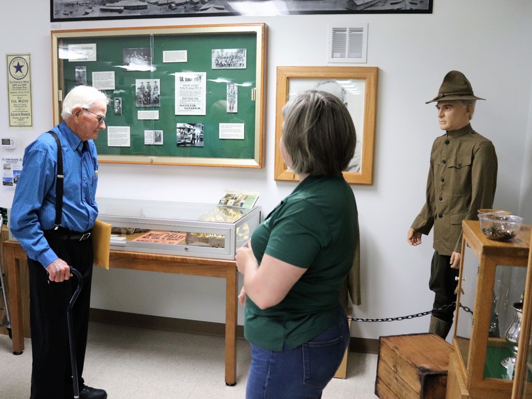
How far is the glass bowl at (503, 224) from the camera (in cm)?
189.3
